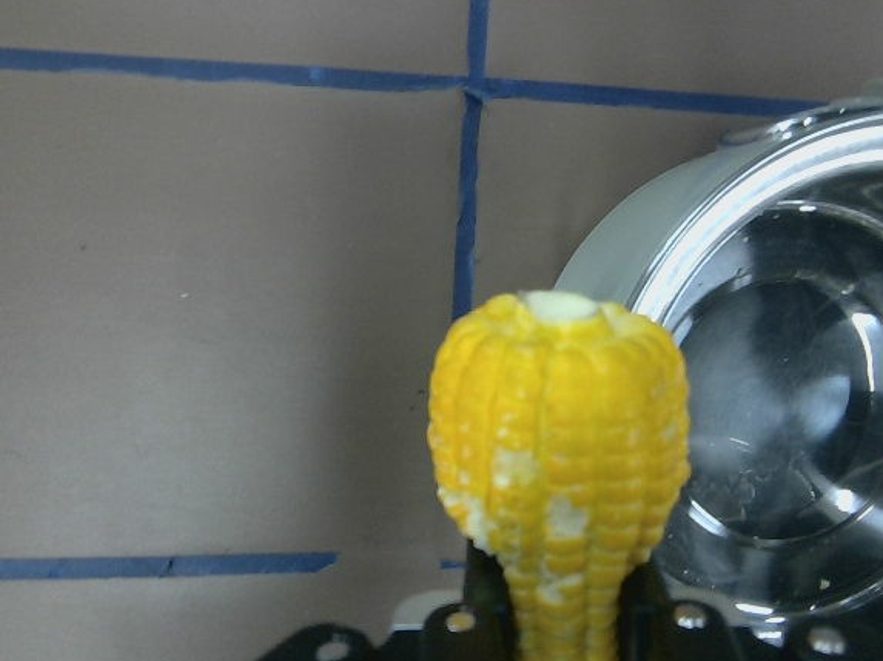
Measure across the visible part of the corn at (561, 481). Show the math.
Actual span ≈ 5.1 cm
Endpoints: (438, 481), (683, 481)
Span in pixels = 683 - 438 = 245 px
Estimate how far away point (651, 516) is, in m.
0.141
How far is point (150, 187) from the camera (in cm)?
34.2
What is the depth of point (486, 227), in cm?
36.3
